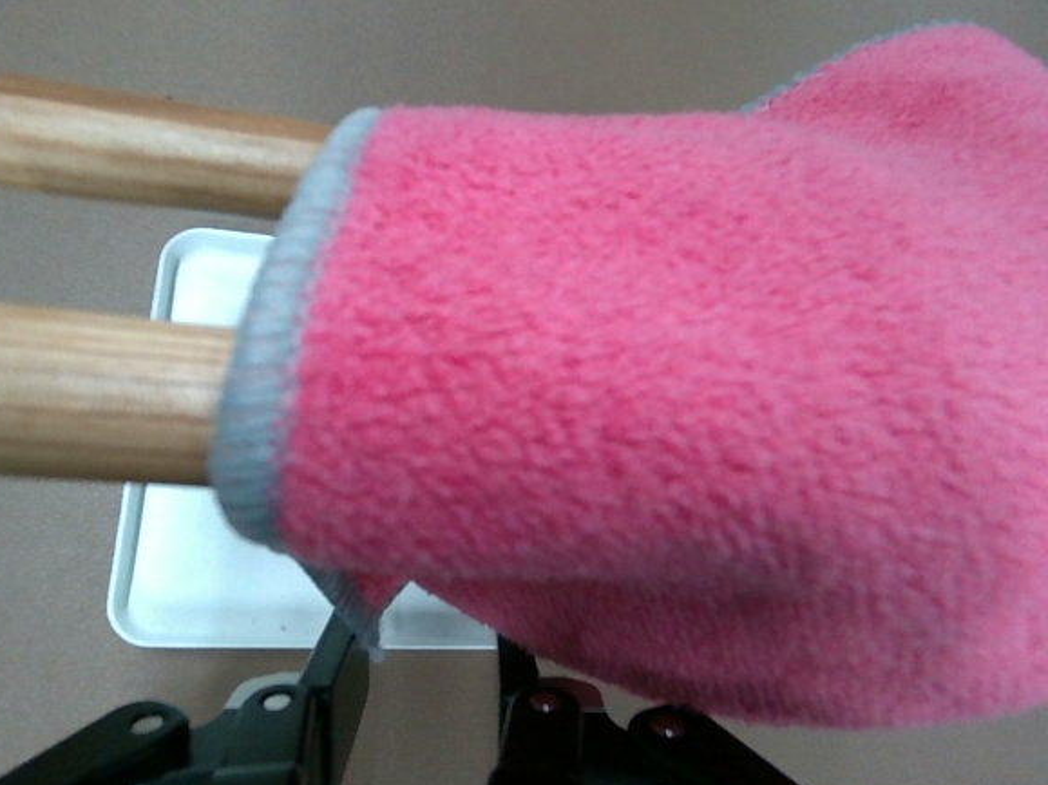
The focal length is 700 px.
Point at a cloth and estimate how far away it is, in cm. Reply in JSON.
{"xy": [679, 391], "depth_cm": 6.0}
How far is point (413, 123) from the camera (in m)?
0.080
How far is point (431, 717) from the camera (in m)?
0.173
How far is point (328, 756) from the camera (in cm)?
12.8
